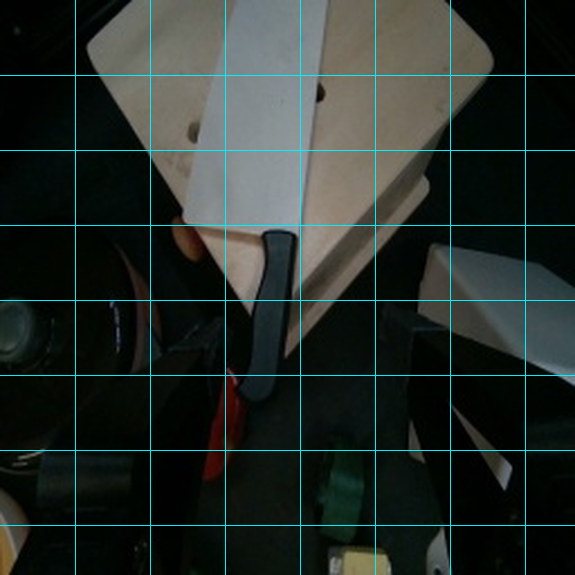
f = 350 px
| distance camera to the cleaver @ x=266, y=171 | 15 cm |
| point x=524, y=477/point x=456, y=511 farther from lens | point x=456, y=511 |
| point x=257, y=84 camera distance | 16 cm |
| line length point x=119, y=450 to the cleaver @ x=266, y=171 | 10 cm |
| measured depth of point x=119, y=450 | 7 cm |
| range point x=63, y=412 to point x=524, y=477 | 20 cm |
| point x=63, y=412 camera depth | 18 cm |
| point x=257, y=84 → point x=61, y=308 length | 14 cm |
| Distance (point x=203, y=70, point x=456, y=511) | 17 cm |
